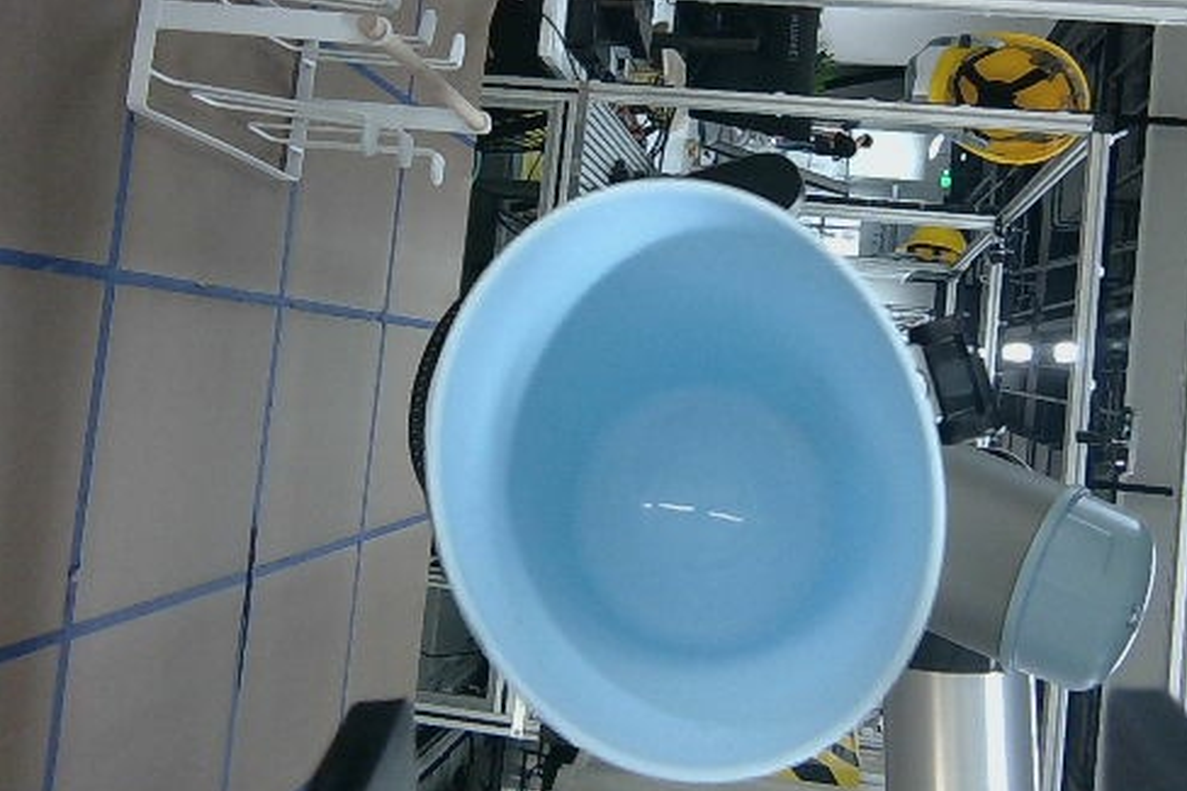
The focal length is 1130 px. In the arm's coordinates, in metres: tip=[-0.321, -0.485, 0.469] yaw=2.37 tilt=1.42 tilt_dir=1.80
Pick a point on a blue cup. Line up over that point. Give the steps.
Blue cup: at (689, 497)
Going straight down, the gripper lands at: (753, 718)
Offset right in the image: about 0.048 m (as if seen from straight overhead; perspective puts the point's pixel left of the landing spot)
Offset up in the image: about -0.009 m (as if seen from straight overhead; perspective puts the point's pixel above the landing spot)
Image right, in the arm's axes = (cos(yaw), sin(yaw)) = (cos(2.37), sin(2.37)) = (-0.717, 0.697)
Image up, in the arm's axes = (-sin(yaw), cos(yaw)) = (-0.697, -0.717)
Move = offset right * image right + offset up * image up = 0.048 * (-0.717, 0.697) + (-0.009) * (-0.697, -0.717) = (-0.028, 0.040) m
New position = tip + move = (-0.321, -0.485) + (-0.028, 0.040) = (-0.349, -0.445) m
Length of the move = sqrt((-0.028)^2 + 0.040^2) = 0.049 m
Lined up before moving (within 0.02 m)? 0.049 >= 0.02, so no
